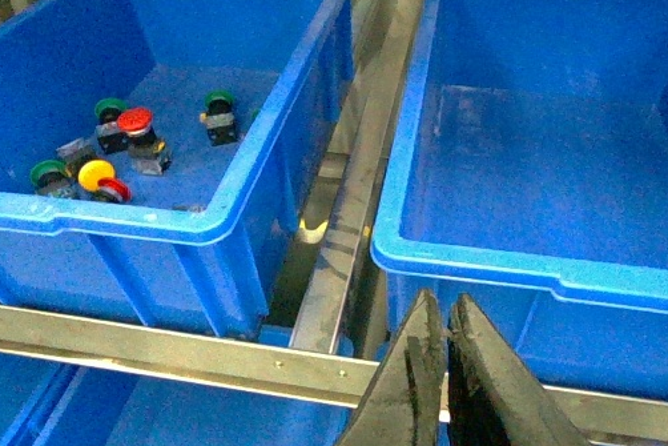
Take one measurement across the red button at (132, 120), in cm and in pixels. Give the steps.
Real size ≈ 4.0 cm
Opposite edges: (117, 120), (152, 120)
Apparent size = 152 - 117 = 35 px
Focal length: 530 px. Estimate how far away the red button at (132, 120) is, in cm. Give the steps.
Depth = focal length × real size / apparent size = 530 × 4.0 / 35 = 60.6 cm
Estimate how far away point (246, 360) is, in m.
0.449
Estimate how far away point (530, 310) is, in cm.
35.5
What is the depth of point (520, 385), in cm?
7.4
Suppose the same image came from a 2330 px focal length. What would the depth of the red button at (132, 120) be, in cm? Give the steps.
Depth = focal length × real size / apparent size = 2330 × 4.0 / 35 = 266.3 cm
